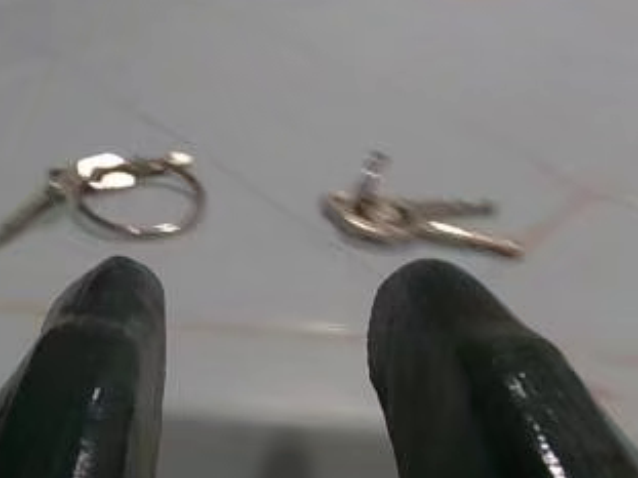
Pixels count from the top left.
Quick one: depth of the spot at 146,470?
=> Around 7.3 centimetres.
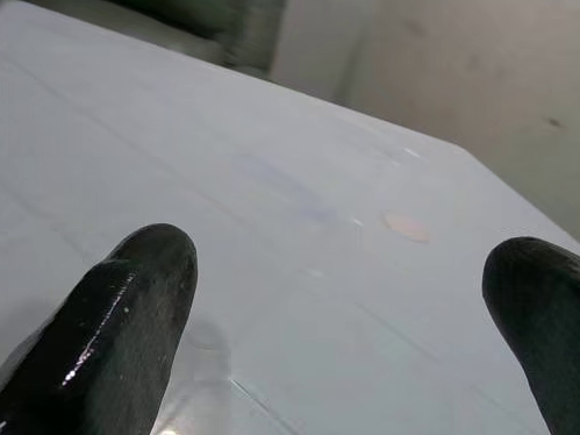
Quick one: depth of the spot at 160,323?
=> Around 8.2 centimetres.
